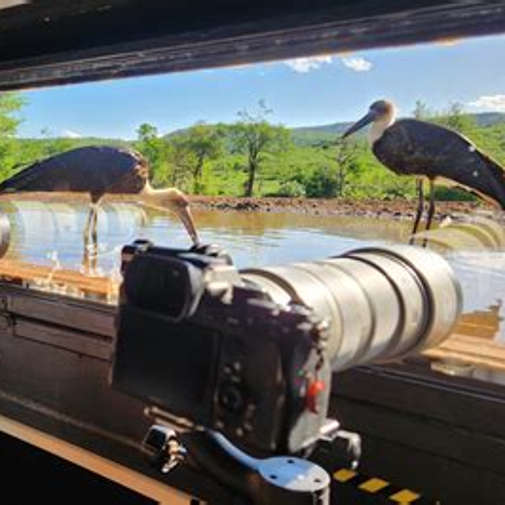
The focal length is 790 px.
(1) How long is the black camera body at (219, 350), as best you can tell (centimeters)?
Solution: 17.1
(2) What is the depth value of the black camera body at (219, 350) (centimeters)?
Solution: 53.3
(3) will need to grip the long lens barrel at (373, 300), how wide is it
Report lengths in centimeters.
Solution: 9.2
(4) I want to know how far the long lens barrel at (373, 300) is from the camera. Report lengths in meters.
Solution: 0.613
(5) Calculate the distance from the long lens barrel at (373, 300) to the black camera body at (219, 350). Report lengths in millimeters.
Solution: 153
